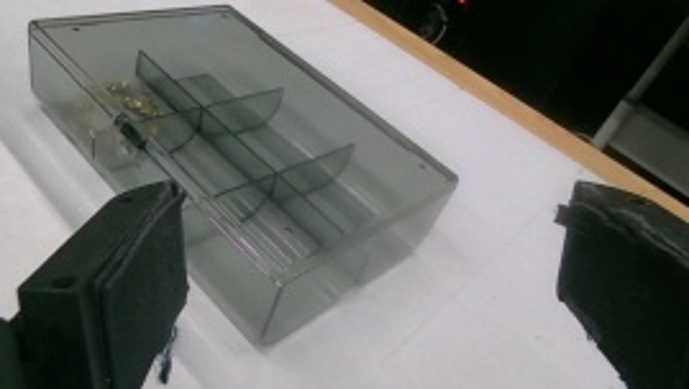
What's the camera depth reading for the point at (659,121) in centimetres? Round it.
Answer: 154
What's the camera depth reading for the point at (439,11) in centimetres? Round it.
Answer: 200
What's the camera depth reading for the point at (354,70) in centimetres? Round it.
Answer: 44
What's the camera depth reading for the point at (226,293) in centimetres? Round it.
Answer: 22
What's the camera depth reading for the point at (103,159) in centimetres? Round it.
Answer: 25
